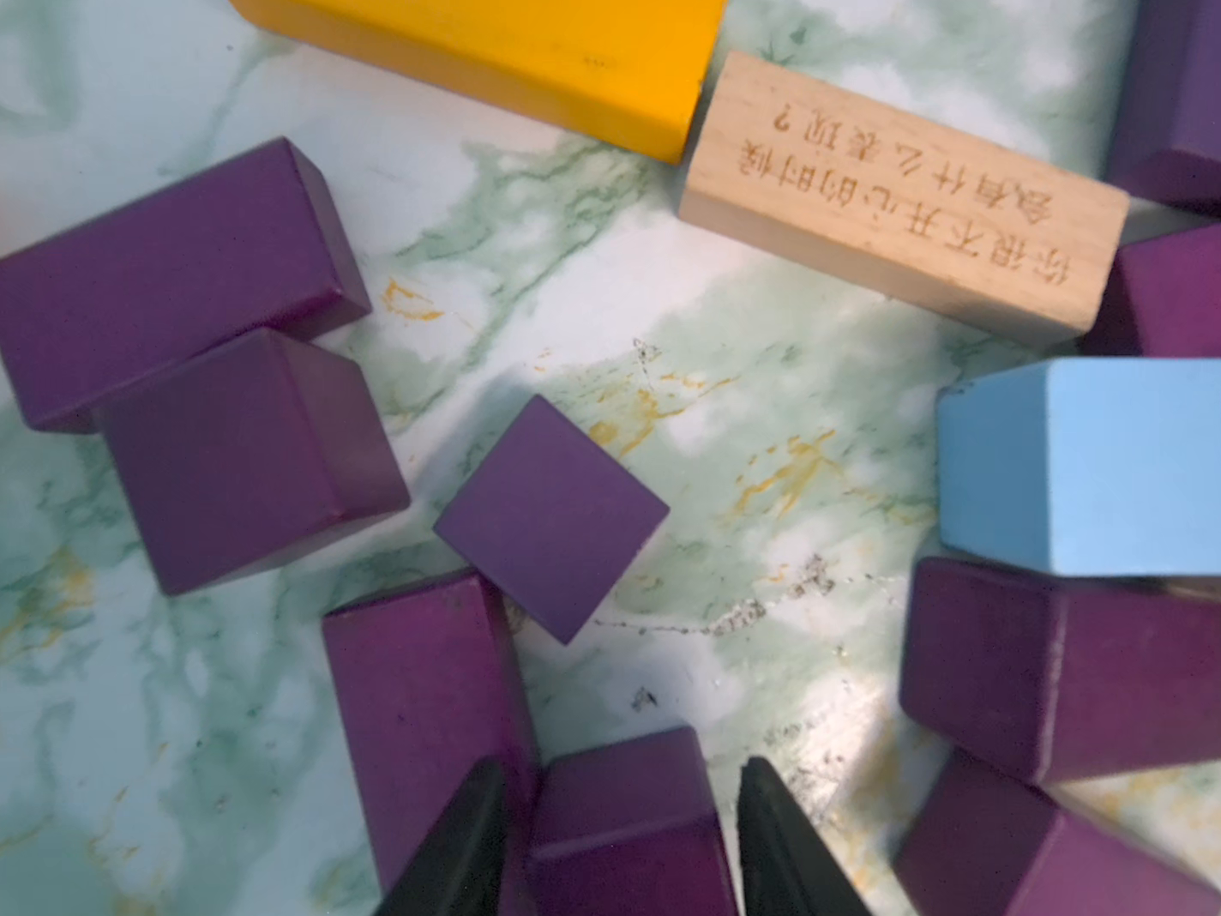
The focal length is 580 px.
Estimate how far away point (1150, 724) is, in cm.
10.1
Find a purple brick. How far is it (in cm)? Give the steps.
Location: (628, 881)
Opposite edges: (534, 901), (728, 864)
Span in pixels = sqrt((728 - 534)^2 + (901 - 864)^2) = 197 px
Actual span: about 2.8 cm
Depth = focal length * actual span / span in pixels = 580 * 2.8 / 197 = 8.2 cm
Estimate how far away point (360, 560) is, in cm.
11.5
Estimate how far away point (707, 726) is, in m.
0.114
